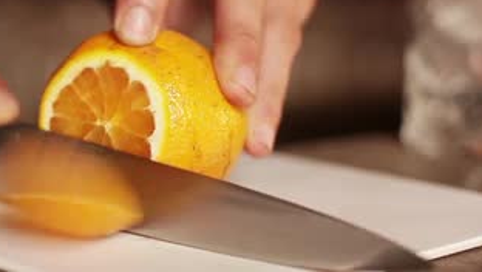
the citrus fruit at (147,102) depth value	742 millimeters.
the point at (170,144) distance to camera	740 millimeters.
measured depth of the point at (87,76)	760 millimeters.
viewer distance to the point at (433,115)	956 millimeters.
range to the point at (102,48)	761 millimeters.
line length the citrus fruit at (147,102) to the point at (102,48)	32 millimeters.
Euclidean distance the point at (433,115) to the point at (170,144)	255 millimeters.
